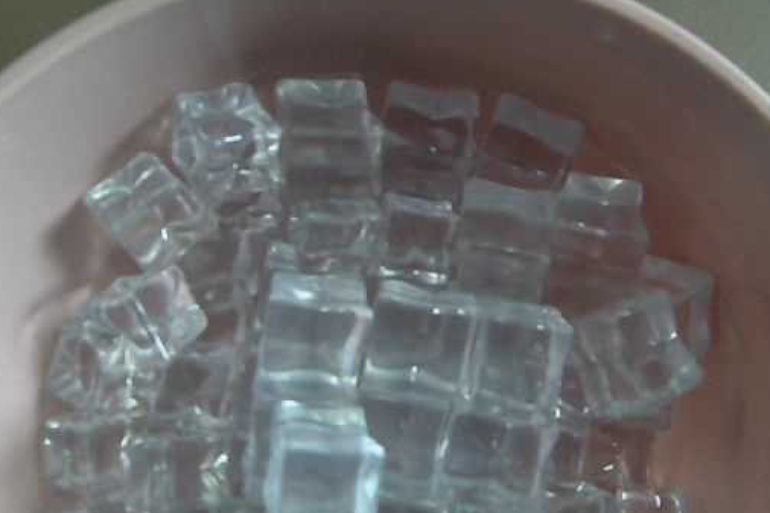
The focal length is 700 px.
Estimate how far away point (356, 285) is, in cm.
16.4
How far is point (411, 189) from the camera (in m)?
0.17
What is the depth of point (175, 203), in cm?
15.9
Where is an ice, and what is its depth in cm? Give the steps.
Position in the image: (155, 218)
Opposite edges: (117, 171), (183, 251)
Apparent size = √((183 - 117)² + (251 - 171)²) = 104 px
True size ≈ 2.3 cm
Depth = focal length × true size / apparent size = 700 × 2.3 / 104 = 15.5 cm
